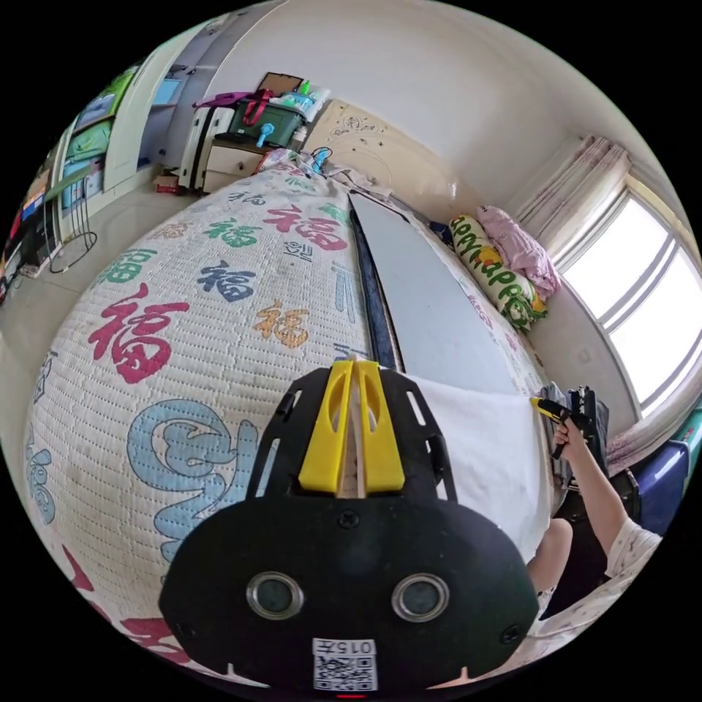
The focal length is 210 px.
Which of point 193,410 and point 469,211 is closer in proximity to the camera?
point 193,410

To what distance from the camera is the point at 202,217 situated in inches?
15.44

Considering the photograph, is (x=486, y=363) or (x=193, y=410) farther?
(x=486, y=363)

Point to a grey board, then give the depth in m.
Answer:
(431,307), 0.617 m

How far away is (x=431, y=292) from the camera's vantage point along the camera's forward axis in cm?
69.0

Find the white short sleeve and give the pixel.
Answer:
(475, 446)

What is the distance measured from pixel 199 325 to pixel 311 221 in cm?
59.7

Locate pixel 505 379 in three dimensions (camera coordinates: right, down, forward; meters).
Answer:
(0.544, 0.076, 0.621)

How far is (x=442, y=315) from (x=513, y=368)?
0.59 metres

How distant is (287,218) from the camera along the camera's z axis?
0.58m

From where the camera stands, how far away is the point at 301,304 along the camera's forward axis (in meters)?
0.37

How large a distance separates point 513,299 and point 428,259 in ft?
3.38

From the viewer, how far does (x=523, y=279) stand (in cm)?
130.7

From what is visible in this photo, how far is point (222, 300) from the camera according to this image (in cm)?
29.4

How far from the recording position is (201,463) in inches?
6.89

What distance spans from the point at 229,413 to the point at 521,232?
2.36 meters

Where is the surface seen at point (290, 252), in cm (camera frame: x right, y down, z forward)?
(-15.9, -26.1, 45.6)

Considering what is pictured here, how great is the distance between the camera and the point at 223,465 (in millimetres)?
187

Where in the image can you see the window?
(644, 293)

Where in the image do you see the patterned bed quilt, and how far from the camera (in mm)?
(219, 307), 285 mm

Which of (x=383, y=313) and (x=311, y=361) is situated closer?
(x=311, y=361)
